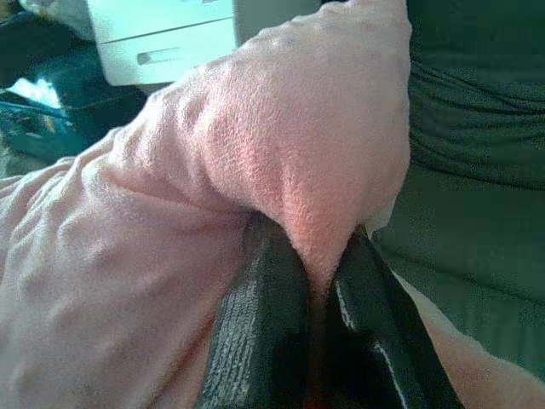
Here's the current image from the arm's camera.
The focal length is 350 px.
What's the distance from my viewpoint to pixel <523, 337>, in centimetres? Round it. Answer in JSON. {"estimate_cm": 46}
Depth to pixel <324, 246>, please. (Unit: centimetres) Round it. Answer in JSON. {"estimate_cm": 7}
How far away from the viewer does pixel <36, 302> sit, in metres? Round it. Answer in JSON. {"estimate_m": 0.10}
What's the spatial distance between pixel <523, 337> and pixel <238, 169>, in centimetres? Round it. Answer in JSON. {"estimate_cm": 55}
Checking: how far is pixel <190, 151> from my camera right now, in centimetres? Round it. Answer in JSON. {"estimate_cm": 9}
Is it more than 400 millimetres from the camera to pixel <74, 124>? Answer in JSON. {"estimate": true}
